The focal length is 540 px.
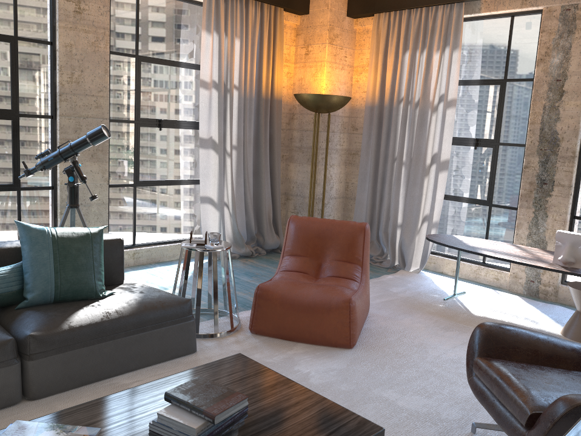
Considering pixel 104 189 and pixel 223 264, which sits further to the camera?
pixel 104 189

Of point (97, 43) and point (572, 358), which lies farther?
point (97, 43)

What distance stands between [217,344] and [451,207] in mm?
3296

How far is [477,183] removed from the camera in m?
5.59

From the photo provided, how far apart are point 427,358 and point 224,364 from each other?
5.24 feet

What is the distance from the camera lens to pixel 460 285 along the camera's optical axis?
5338 mm

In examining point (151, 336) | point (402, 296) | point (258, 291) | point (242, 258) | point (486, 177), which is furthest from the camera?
point (242, 258)

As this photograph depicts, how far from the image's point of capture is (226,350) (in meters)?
3.52

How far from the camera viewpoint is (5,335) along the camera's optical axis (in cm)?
270

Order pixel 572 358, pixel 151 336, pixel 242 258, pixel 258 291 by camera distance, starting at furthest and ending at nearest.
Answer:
pixel 242 258, pixel 258 291, pixel 151 336, pixel 572 358

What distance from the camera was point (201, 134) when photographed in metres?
5.62

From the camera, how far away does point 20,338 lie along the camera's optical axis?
275 cm

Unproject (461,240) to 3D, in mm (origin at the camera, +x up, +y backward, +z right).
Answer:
(-207, -4949, 1578)

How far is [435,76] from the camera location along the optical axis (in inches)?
220

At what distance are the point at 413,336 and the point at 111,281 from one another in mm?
2163

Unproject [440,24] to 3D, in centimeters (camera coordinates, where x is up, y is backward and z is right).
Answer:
(199, -551, 154)

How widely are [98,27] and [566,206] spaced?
14.9 ft

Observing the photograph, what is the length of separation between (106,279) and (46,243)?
534 mm

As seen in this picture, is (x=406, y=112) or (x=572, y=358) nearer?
(x=572, y=358)

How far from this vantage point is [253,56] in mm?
5918

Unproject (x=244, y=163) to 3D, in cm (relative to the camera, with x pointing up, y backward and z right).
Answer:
(61, -597, -52)

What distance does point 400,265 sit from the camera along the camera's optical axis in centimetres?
583

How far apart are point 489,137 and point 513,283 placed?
1489mm
